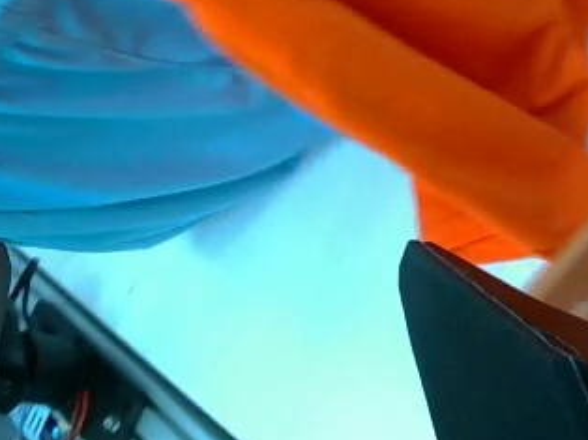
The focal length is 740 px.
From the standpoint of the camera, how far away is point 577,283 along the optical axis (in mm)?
287

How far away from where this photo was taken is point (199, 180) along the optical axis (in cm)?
51.8

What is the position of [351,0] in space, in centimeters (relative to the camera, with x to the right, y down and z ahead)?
(2.5, -9.9, 32.9)

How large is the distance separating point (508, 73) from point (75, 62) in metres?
0.249

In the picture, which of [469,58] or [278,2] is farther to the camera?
[469,58]

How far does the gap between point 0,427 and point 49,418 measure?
81mm

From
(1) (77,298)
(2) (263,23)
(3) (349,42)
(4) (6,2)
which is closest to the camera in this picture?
(2) (263,23)

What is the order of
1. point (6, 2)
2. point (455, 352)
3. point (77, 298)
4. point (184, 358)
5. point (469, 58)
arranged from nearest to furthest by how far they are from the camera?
point (455, 352) < point (6, 2) < point (469, 58) < point (184, 358) < point (77, 298)

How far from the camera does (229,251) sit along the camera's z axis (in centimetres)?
61.4

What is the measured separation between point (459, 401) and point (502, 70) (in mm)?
346

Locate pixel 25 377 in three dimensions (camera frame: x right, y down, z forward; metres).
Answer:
(-0.227, 0.133, 0.609)

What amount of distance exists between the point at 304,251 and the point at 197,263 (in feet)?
0.366

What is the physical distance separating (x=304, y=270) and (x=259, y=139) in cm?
10.6

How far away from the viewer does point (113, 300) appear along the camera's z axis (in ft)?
2.251

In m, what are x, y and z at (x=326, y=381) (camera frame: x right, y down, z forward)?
(0.021, 0.111, 0.524)

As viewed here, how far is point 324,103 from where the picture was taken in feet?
1.022

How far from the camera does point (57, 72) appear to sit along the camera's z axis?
389 millimetres

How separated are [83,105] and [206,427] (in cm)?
28.4

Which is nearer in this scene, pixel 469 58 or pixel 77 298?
pixel 469 58

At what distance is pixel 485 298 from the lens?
4.42 inches

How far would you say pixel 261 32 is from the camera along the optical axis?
11.09 inches

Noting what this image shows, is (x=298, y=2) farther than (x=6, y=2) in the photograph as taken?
No

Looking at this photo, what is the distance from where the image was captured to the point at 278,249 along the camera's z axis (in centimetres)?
58.1
